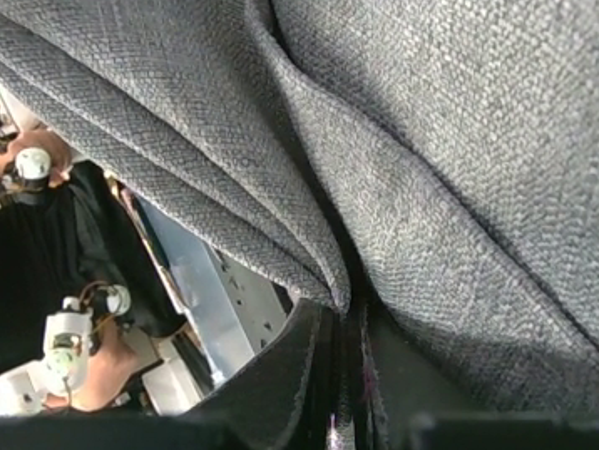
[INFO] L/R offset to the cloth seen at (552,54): right 22mm
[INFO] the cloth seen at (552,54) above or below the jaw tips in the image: above
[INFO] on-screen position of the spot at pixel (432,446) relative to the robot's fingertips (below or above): below
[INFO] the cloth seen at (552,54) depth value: 67mm
